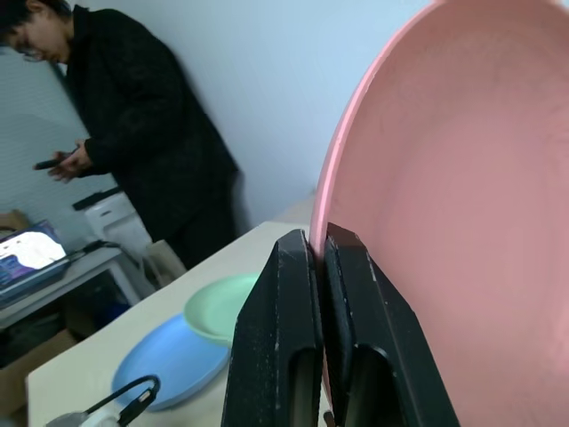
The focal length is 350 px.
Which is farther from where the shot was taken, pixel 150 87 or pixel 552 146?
pixel 150 87

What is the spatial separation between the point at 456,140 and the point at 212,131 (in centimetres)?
109.9

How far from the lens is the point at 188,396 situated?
0.415 metres

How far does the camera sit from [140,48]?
1023 mm

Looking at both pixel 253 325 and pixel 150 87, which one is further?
pixel 150 87

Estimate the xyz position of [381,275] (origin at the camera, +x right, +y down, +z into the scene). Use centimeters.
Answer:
(2.1, 1.3, 7.2)

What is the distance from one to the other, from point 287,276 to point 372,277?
0.056 feet

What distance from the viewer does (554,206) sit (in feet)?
0.522

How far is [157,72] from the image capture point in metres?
1.033

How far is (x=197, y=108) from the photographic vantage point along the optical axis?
1138 mm

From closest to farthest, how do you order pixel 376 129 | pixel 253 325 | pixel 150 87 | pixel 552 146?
pixel 253 325
pixel 376 129
pixel 552 146
pixel 150 87

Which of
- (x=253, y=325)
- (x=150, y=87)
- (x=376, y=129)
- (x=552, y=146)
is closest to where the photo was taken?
(x=253, y=325)

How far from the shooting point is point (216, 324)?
507 mm

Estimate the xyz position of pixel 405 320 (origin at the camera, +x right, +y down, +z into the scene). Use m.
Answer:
(0.023, 0.020, 0.065)

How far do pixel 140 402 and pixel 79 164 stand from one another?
92.1cm

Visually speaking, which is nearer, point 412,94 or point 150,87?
point 412,94

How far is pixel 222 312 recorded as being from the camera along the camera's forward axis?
54.7 centimetres

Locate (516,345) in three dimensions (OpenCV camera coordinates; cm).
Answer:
(9.8, 5.5, 14.5)

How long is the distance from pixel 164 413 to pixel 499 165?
1.444ft

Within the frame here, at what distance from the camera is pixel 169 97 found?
104.3 centimetres

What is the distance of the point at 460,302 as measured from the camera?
0.436 feet

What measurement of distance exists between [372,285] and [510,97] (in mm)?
126

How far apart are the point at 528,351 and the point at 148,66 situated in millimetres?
1117
